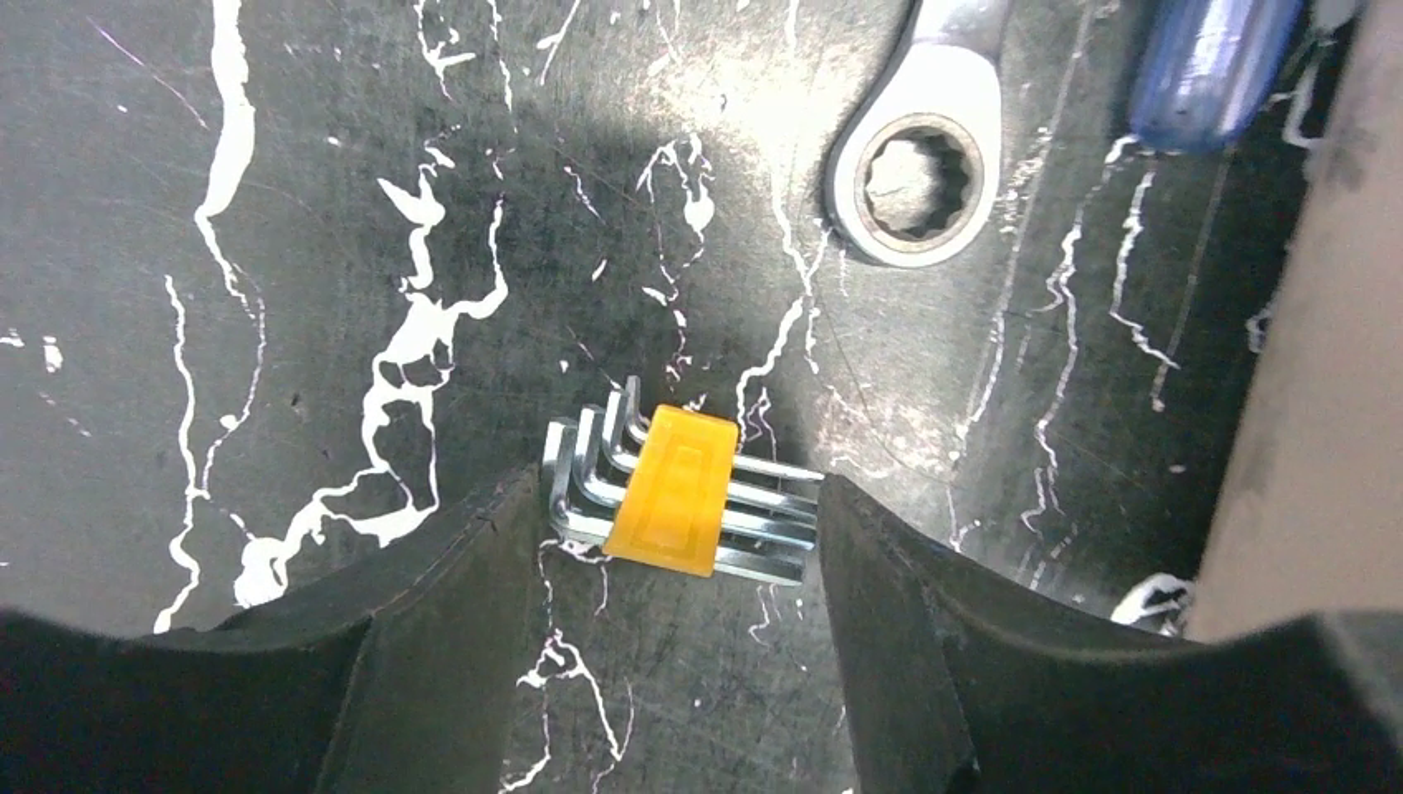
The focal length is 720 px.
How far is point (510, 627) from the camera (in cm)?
11.6
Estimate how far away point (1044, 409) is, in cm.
16.2
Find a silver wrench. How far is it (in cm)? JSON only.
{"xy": [932, 100], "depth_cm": 13.1}
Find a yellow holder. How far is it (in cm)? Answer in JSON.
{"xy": [664, 536], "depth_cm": 13.5}
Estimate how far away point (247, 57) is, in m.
0.13
